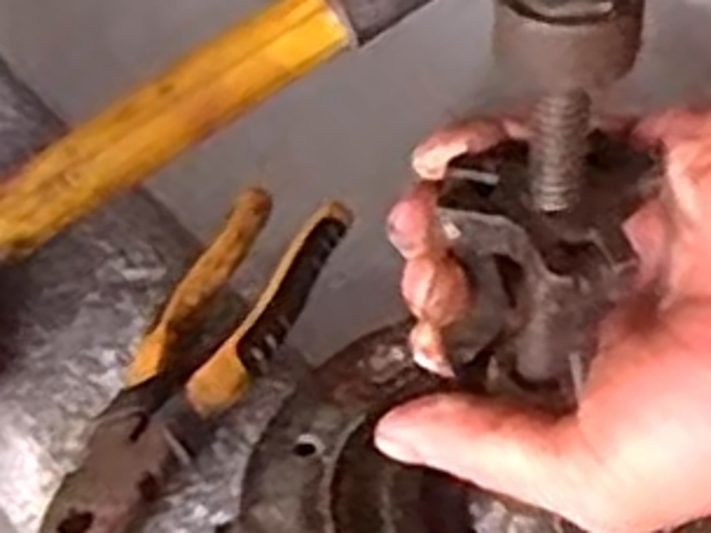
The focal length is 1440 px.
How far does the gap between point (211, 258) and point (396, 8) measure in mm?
118

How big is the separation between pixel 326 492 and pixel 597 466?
0.10 m

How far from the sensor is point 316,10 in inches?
21.64

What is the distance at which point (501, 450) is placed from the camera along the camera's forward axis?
0.33 metres

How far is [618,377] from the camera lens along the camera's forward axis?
0.30 m

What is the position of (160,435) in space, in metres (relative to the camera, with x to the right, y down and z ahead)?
(-0.067, 0.058, 0.489)

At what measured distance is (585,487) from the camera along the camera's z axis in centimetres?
31.1

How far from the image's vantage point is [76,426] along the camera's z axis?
51.1 centimetres

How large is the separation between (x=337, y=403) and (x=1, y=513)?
0.600ft

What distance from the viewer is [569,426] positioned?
1.026ft

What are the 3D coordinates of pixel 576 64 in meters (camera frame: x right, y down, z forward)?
(0.041, -0.038, 0.275)

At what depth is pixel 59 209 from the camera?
0.54m

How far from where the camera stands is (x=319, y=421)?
16.02 inches

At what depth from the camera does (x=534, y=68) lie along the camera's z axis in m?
0.28

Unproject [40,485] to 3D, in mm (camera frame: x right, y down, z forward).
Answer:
(-112, 78, 504)
